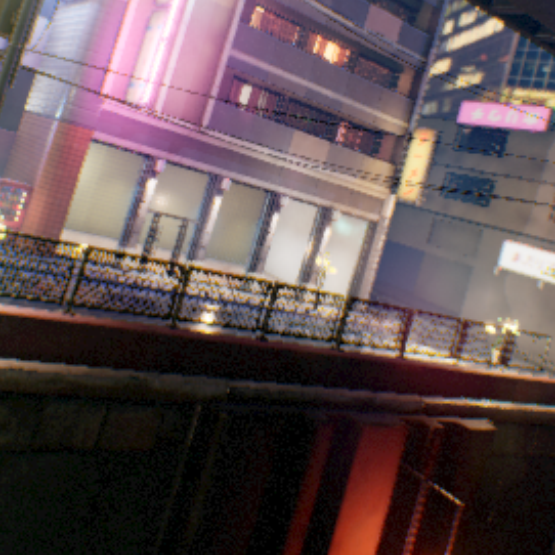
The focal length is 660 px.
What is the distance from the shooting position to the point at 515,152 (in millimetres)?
36687

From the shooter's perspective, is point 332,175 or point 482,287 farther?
point 482,287

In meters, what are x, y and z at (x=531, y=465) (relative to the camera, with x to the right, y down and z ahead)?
(7.69, 5.41, 21.71)

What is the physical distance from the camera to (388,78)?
3032 cm

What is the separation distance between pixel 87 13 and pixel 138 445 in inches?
594

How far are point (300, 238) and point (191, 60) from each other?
13604 millimetres

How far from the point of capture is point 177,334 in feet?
44.2

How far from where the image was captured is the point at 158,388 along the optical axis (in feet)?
43.1

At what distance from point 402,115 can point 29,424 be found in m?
22.2

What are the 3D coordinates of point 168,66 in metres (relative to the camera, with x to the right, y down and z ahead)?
(-3.86, -7.51, 22.14)

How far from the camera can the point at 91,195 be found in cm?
2999

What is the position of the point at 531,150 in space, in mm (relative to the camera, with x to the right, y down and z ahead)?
(14088, -7214, 35905)

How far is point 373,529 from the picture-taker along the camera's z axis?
1676cm

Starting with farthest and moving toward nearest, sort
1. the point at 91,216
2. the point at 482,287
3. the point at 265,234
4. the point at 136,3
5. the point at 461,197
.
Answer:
1. the point at 461,197
2. the point at 482,287
3. the point at 91,216
4. the point at 265,234
5. the point at 136,3

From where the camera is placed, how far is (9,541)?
12519 mm

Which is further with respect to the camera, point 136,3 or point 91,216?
point 91,216

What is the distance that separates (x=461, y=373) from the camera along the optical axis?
18991 mm

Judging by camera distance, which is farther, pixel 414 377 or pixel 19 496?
pixel 414 377

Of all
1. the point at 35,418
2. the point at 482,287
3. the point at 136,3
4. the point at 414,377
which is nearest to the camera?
the point at 35,418

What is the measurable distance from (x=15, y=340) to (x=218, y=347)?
409cm

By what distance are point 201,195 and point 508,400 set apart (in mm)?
18251

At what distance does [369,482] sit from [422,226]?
1073 inches

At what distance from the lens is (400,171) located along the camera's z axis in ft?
97.7
